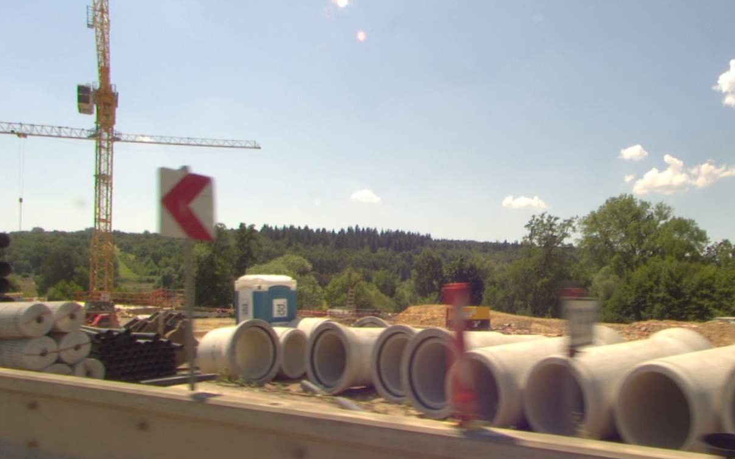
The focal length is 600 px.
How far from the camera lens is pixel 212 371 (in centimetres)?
1278

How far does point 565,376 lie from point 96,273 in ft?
276

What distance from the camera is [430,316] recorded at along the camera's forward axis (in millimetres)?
41784

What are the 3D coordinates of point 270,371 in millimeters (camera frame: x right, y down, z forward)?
(-2045, 2897, 12817)

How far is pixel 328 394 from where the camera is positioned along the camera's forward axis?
9120 mm

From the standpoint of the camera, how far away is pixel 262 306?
1472 cm

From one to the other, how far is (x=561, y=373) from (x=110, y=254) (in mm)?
83136

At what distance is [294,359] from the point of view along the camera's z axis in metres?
14.2

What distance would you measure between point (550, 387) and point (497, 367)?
81 centimetres

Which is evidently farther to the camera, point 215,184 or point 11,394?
point 11,394

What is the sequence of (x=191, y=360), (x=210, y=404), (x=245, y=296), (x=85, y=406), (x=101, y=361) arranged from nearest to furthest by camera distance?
1. (x=85, y=406)
2. (x=210, y=404)
3. (x=101, y=361)
4. (x=245, y=296)
5. (x=191, y=360)

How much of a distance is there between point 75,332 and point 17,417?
165 inches

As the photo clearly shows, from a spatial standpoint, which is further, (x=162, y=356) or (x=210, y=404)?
(x=162, y=356)

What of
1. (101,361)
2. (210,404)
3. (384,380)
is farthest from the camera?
(384,380)

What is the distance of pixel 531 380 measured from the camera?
717cm

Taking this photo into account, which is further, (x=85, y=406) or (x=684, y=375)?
(x=684, y=375)

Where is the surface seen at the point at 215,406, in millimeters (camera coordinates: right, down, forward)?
(-1965, 2223, 7928)

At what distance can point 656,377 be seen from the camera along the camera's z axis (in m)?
6.55

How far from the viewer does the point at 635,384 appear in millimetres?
6360

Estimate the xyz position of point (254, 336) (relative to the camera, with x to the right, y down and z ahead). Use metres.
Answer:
(-2.42, 2.23, 13.20)

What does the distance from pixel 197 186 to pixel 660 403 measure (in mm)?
5699

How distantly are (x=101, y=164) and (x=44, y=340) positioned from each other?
81.4 metres

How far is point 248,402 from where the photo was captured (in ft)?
26.6
